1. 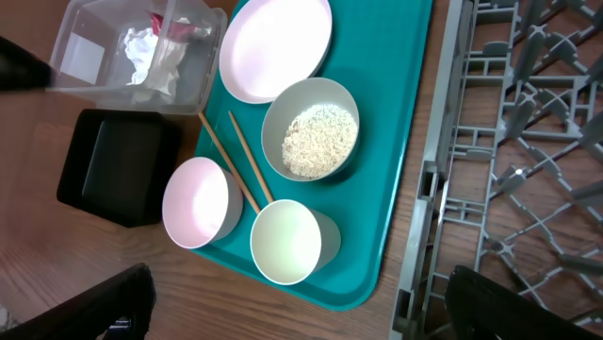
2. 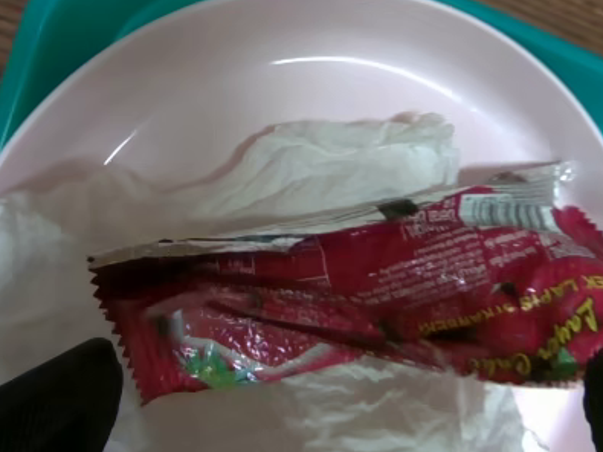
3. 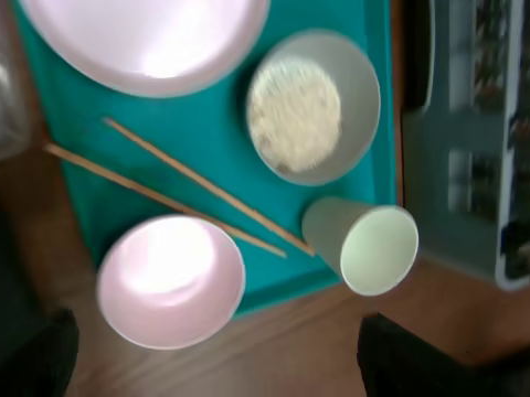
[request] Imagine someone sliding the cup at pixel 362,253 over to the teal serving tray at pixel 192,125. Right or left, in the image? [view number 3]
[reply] Left
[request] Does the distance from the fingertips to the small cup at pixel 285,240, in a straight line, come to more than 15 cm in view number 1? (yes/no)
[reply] Yes
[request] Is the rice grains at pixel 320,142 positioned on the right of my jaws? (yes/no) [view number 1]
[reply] Yes
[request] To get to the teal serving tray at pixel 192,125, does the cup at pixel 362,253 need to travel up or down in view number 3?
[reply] Up
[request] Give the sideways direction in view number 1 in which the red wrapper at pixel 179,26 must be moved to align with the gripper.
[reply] Right
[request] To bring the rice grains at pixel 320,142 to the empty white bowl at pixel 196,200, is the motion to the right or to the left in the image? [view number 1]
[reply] Left
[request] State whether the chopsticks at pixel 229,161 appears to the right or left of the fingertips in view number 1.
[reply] Left
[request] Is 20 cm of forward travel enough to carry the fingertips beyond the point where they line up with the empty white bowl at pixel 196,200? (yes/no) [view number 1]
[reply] No
